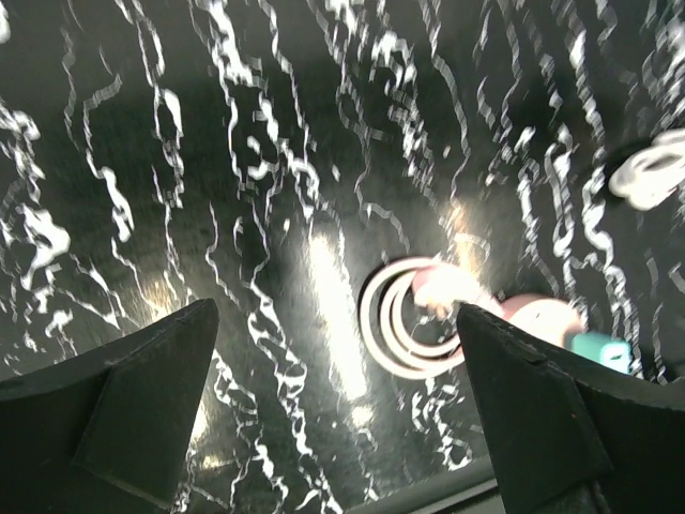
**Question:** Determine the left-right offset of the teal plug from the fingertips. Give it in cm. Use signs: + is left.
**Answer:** -21.7

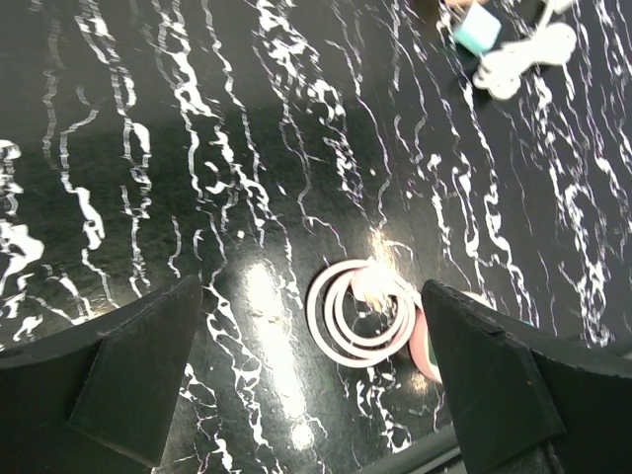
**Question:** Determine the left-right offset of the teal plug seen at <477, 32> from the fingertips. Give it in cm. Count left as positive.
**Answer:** -18.5

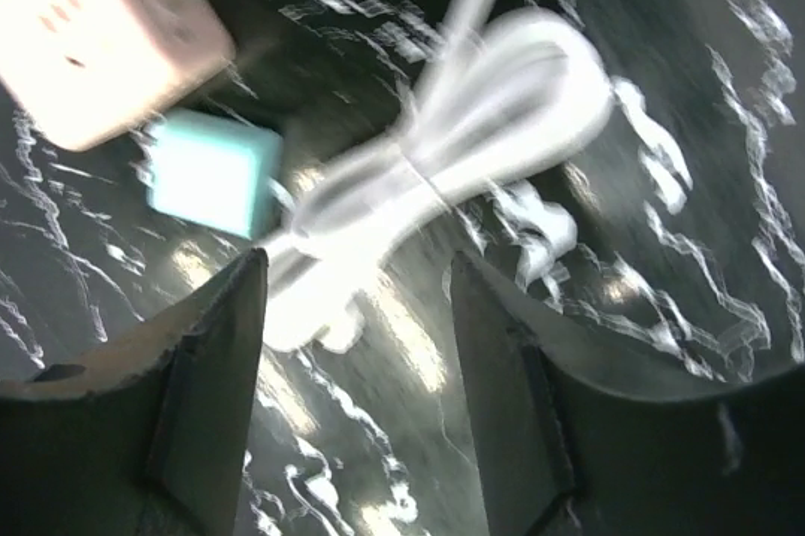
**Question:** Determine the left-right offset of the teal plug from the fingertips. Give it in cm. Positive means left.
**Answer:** +5.6

